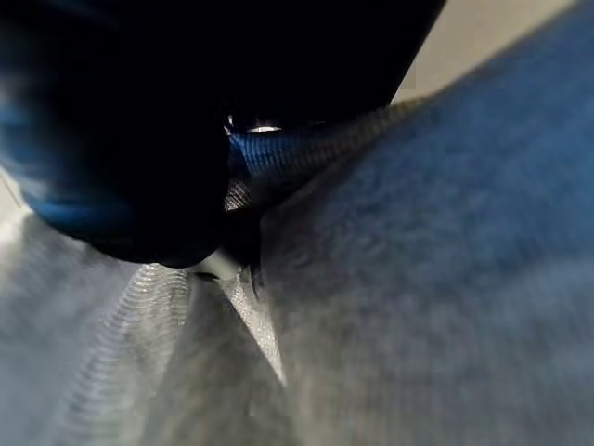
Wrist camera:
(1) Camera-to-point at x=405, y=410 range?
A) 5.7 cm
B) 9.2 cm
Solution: A
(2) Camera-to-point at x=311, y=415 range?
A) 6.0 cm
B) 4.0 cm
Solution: A
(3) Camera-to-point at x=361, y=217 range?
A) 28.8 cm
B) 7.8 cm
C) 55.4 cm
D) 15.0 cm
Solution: B
